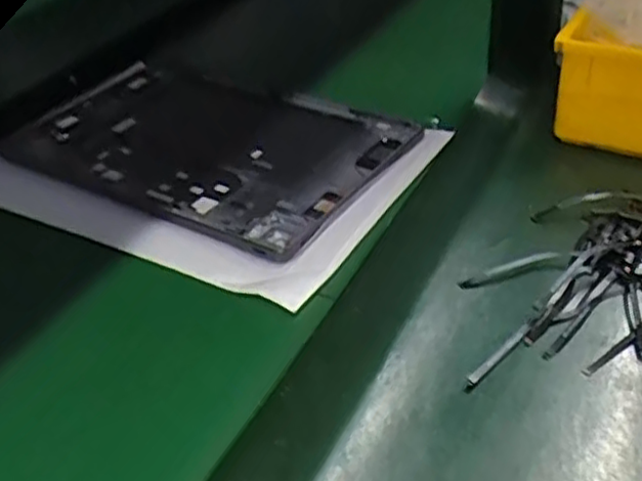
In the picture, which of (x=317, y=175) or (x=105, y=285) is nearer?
(x=105, y=285)

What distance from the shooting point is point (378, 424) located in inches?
11.93

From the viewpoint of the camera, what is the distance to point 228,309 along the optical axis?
37.8cm

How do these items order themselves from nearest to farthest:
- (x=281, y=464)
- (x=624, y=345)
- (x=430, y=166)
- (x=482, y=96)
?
(x=281, y=464)
(x=624, y=345)
(x=430, y=166)
(x=482, y=96)

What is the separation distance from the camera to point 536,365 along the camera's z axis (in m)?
0.33

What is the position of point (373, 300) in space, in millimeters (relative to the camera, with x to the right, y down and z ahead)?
(26, 30, 358)

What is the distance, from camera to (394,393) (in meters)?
0.32

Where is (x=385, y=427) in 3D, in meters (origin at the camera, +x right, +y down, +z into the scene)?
(0.027, 0.078, 0.302)

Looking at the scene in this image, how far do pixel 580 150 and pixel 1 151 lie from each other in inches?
15.52

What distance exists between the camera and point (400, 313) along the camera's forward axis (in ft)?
1.15

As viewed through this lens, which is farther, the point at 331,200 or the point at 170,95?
the point at 170,95

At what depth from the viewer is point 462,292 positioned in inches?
14.39

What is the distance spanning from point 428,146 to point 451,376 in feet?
0.64

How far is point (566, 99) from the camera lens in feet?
1.47

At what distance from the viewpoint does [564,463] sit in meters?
0.29

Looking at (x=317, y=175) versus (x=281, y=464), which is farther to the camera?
(x=317, y=175)

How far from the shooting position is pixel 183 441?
310 mm

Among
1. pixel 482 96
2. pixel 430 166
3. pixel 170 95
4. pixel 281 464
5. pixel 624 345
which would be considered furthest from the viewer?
pixel 170 95

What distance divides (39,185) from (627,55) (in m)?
0.37

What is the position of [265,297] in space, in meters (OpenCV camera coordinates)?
(-0.029, 0.029, 0.377)

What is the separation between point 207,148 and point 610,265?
27.5 cm

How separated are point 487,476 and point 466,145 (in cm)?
24.3

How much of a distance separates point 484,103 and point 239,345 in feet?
0.84
